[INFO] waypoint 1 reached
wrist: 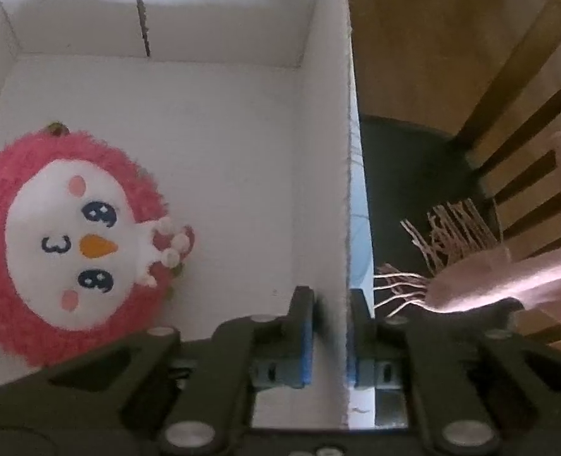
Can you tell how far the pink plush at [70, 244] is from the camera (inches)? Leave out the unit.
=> 6.2
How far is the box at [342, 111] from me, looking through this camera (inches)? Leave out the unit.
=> 5.8
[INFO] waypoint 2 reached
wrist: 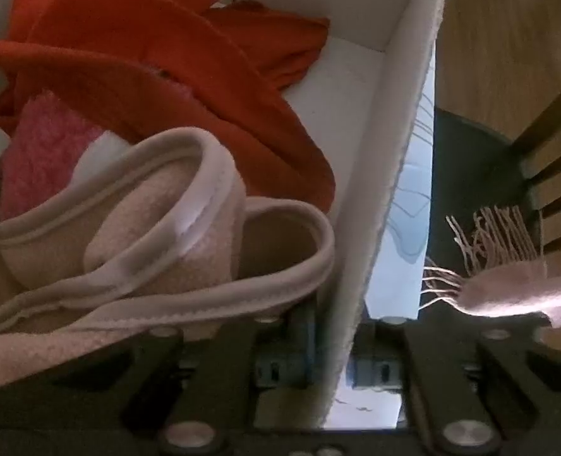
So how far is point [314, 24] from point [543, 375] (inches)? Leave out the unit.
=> 9.4
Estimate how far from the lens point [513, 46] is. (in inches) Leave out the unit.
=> 47.6
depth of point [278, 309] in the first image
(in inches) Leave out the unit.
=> 8.9
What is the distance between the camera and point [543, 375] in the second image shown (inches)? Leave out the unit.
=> 2.7
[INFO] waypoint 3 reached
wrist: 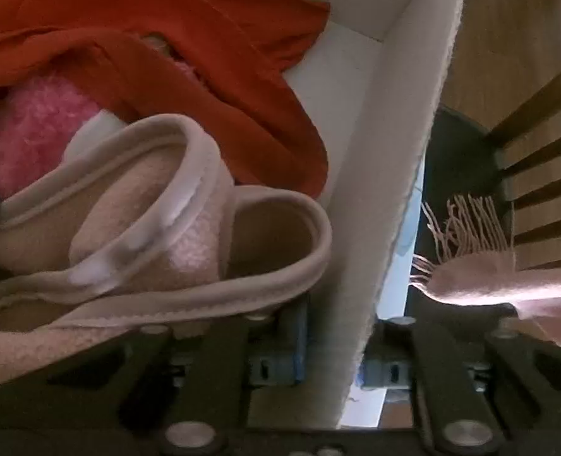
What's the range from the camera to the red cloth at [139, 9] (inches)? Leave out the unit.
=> 7.1
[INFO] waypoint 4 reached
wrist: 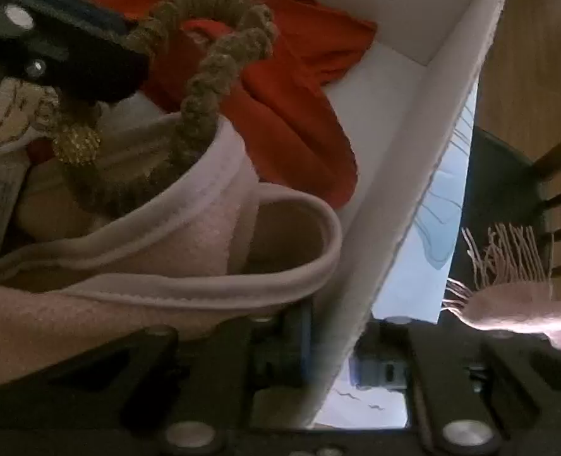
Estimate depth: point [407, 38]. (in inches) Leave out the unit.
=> 9.6
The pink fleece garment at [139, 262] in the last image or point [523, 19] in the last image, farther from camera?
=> point [523, 19] in the last image
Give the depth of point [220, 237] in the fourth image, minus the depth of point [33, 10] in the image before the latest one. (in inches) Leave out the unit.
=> -1.6
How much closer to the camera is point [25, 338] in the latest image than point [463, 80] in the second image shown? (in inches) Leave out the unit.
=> 41.2
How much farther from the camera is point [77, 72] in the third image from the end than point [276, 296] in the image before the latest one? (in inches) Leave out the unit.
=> 1.6
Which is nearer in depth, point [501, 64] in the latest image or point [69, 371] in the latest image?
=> point [69, 371] in the latest image
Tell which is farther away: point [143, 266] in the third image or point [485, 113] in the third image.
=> point [485, 113] in the third image
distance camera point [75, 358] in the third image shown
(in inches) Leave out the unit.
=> 3.0
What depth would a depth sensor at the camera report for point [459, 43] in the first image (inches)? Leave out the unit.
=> 50.3
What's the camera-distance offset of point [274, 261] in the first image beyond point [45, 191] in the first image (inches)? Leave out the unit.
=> 3.1
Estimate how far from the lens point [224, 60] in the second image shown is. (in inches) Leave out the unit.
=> 7.2
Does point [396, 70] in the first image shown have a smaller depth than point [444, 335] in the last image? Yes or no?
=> No.
